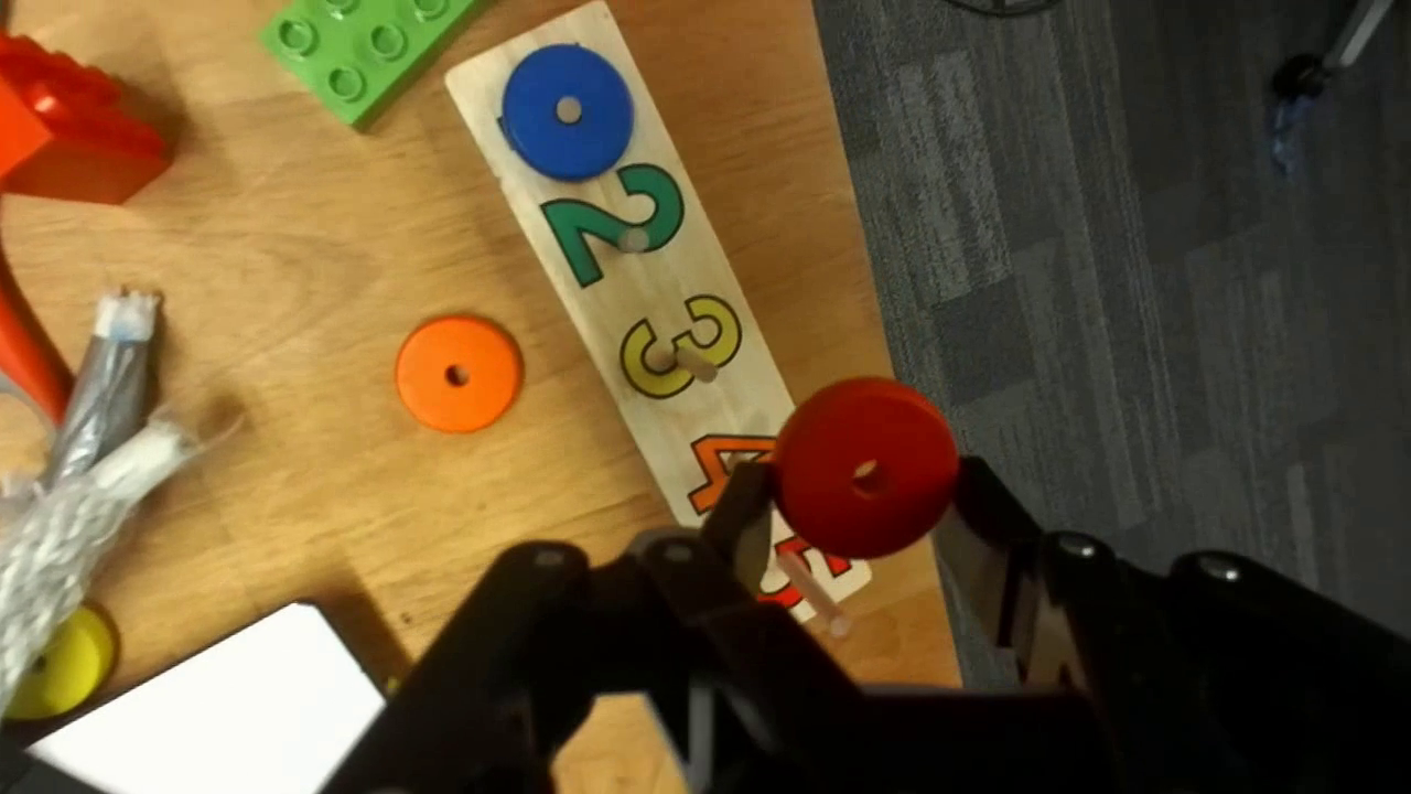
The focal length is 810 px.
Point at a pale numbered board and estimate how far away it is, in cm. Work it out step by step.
Position in the image: (654, 301)
Opposite edges: (563, 303), (712, 228)
Apparent span = sqrt((712 - 563)**2 + (303 - 228)**2) = 167 px
Actual span ~ 5.3 cm
Distance from the camera = focal length * actual span / apparent span = 810 * 5.3 / 167 = 25.7 cm
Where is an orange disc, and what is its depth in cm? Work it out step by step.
Position in the image: (458, 360)
Opposite edges: (396, 374), (521, 374)
Apparent span = 521 - 396 = 125 px
Actual span ~ 3.8 cm
Distance from the camera = focal length * actual span / apparent span = 810 * 3.8 / 125 = 24.6 cm
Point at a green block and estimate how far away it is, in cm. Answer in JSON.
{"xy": [355, 45], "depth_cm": 22.3}
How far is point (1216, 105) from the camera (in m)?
1.287
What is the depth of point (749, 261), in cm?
27.6
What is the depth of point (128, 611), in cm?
25.1
